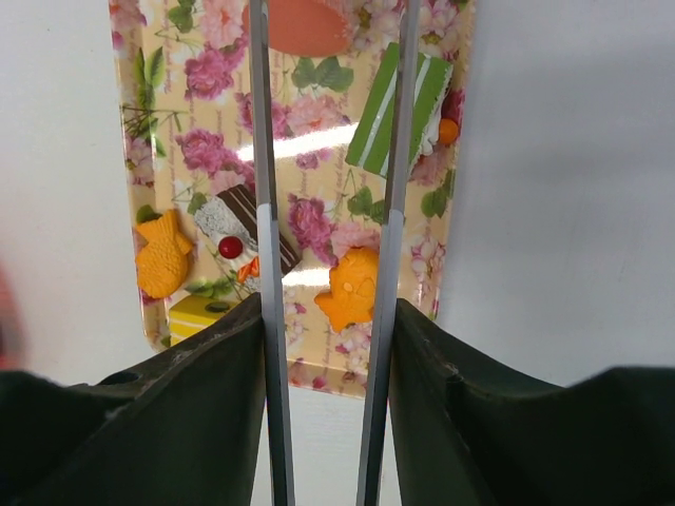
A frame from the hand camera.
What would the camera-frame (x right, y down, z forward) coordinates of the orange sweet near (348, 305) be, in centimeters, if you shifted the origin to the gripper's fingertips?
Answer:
1.1, 1.6, 11.4
